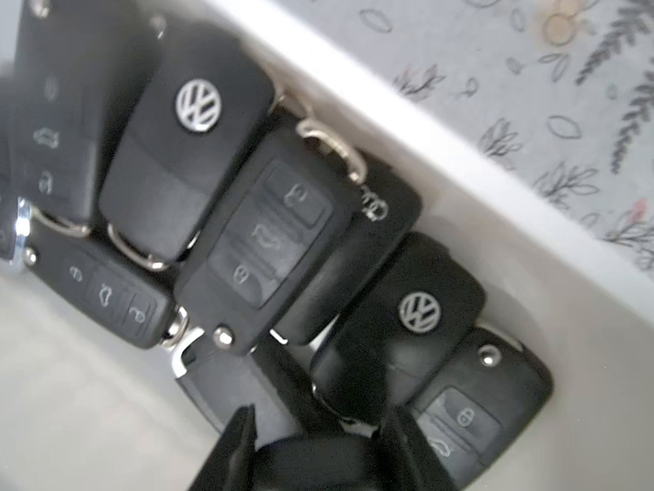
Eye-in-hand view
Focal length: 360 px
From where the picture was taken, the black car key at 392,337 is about 0.118 m away.
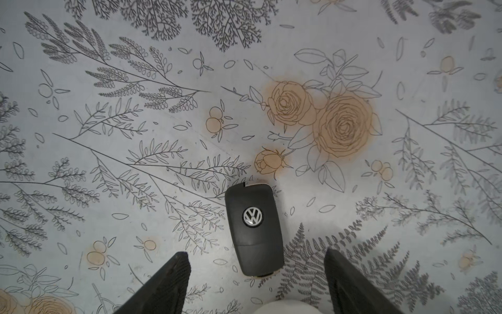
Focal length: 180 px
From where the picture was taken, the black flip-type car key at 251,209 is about 0.113 m away.
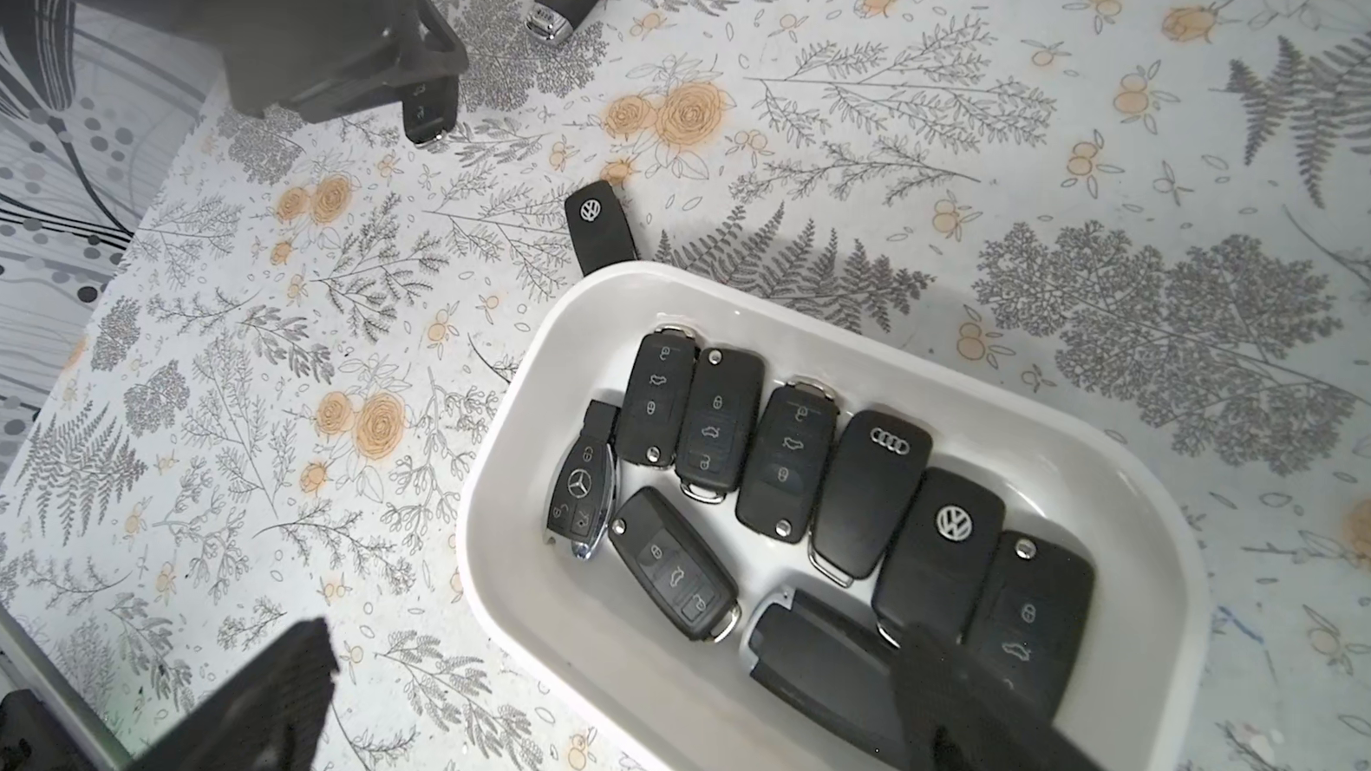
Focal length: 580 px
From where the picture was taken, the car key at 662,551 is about 0.270 m away.
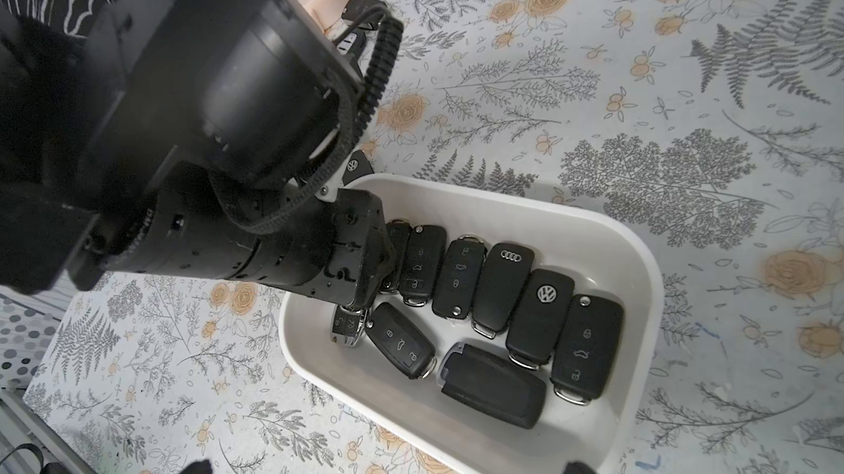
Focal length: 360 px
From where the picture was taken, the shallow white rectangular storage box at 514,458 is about 0.244 m away.
